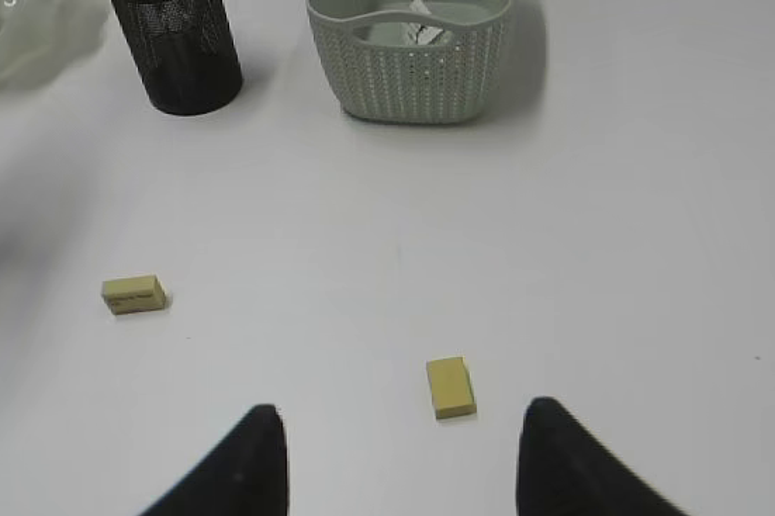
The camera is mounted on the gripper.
Hey, in this wrist-cam shot, is the yellow eraser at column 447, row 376 down or up from the pen holder at column 179, row 38? -> Down.
To get to the pen holder at column 179, row 38 in this view, which way must the yellow eraser slide, left or right? -> Left.
Check this for me: is the yellow eraser wider than 1.1 cm? -> Yes.
